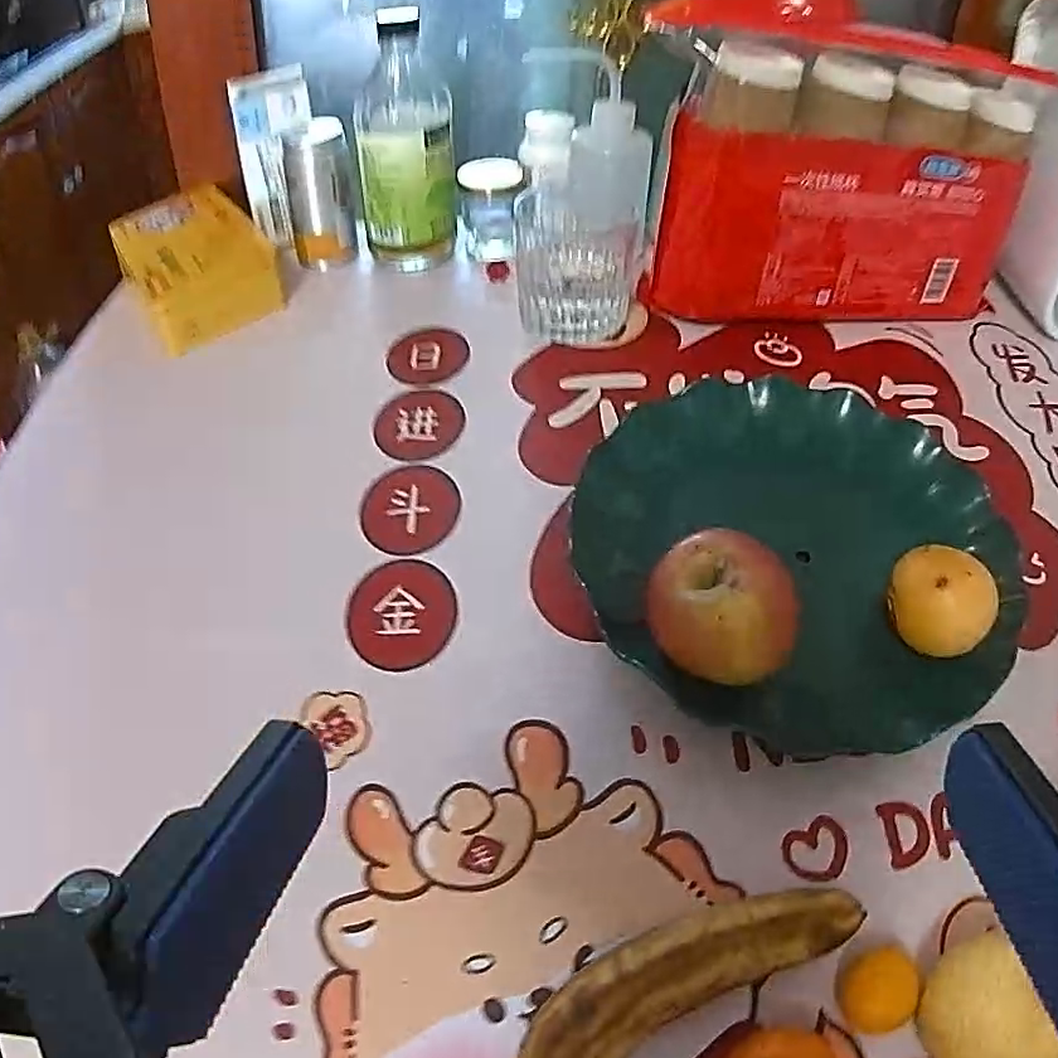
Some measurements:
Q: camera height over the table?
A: The camera is at 0.309 metres.
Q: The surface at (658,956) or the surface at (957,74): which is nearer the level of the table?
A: It's the surface at (658,956).
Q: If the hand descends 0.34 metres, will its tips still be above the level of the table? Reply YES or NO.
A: NO.
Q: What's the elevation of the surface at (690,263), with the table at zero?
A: Its height is 0.052 metres.
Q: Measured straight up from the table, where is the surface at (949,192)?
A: It's 0.121 metres up.
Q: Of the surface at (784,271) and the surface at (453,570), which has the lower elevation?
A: The surface at (453,570) is lower.
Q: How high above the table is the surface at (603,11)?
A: It's 0.178 metres up.
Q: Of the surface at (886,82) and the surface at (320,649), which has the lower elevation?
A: The surface at (320,649) is lower.
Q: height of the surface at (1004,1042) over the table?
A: Its height is 0.053 metres.
